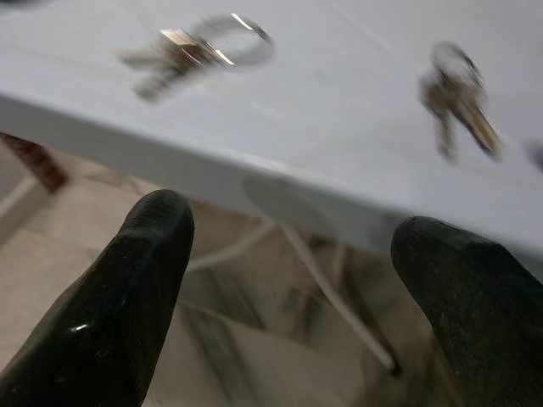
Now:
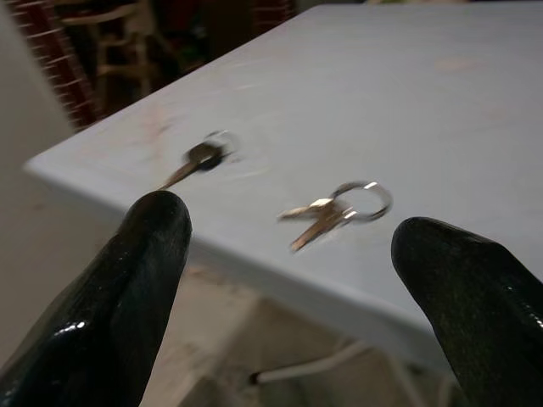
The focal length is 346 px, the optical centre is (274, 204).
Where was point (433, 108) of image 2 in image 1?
out of view
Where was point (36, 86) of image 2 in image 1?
out of view
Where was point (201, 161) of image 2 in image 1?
out of view
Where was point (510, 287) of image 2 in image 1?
on the gripper
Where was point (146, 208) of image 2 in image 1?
on the gripper
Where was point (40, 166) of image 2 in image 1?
out of view
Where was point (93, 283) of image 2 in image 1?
on the gripper
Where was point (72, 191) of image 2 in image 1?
out of view
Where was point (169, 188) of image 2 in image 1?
out of view
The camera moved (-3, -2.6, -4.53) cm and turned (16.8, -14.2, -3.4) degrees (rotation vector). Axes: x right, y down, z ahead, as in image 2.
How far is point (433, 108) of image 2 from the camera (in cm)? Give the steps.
In image 1: out of view, so can't triangulate
Depth by eye ≈ 36.3 cm
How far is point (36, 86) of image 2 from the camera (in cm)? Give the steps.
In image 1: out of view, so can't triangulate
Depth by eye ≈ 79.8 cm
